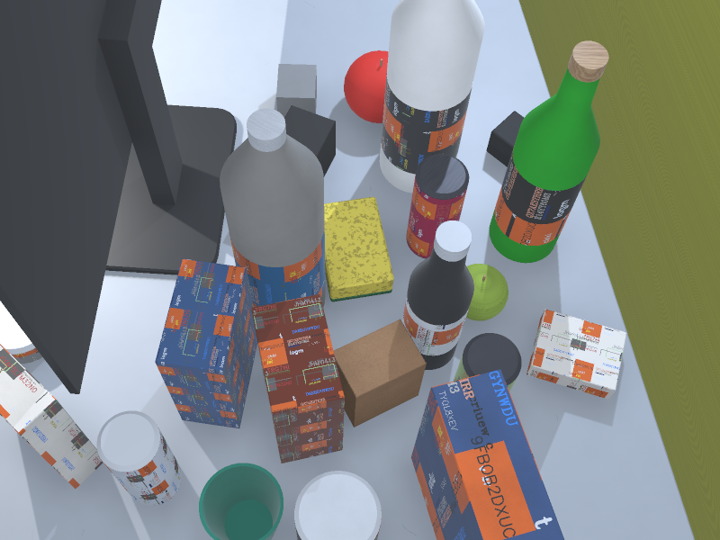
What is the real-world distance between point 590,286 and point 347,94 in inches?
13.71

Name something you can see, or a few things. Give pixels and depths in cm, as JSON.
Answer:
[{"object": "monitor", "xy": [78, 163], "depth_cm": 75.4}, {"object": "box", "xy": [379, 372], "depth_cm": 84.9}]

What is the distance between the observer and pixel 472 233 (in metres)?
1.025

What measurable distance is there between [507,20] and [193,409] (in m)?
0.640

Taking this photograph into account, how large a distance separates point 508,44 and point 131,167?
1.605 ft

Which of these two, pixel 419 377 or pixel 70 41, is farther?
pixel 419 377

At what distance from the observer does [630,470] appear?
2.976ft

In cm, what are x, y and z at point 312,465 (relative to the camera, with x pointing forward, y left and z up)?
(90.0, 4.6, -19.2)

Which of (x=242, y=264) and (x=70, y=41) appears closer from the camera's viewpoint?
(x=70, y=41)

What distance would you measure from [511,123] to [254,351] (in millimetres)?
390

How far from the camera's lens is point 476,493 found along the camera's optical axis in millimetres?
687

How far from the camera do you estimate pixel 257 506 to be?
877mm

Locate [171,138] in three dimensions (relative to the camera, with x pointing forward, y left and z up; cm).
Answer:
(97.7, 20.1, 14.1)

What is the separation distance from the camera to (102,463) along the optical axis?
0.895m

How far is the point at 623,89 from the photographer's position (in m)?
1.362

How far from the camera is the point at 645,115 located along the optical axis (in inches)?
51.09

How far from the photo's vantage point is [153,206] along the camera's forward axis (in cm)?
101.7

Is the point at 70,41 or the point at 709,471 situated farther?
the point at 709,471
